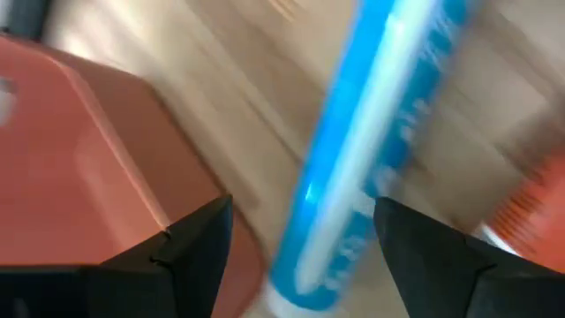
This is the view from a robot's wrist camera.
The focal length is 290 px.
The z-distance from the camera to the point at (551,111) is 13.6 centimeters.
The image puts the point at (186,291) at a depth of 6.5 centimeters.
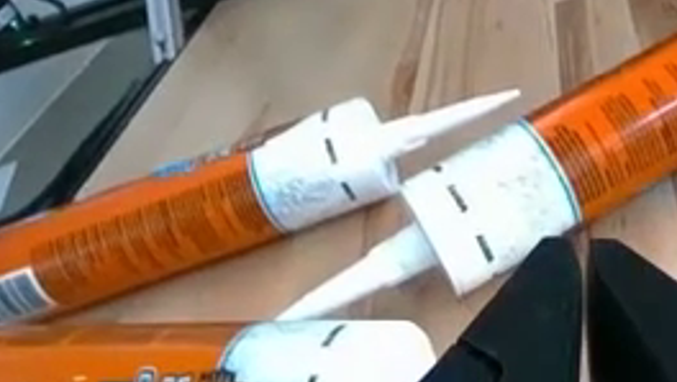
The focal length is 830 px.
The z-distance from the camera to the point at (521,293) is 8.6 centimeters.
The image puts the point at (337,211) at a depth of 41.3 centimeters.
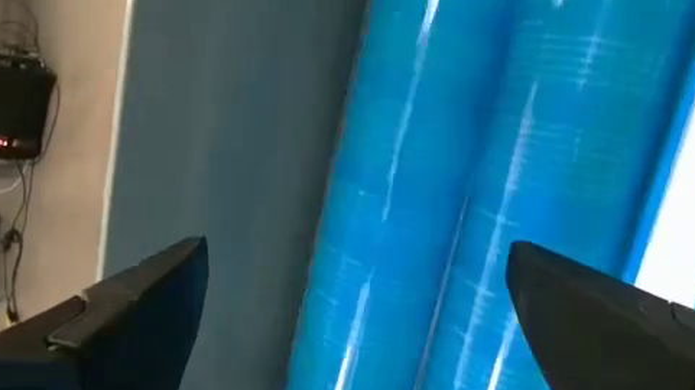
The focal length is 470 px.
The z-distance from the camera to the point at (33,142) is 214.4 centimeters.
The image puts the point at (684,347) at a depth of 6.4 centimeters.
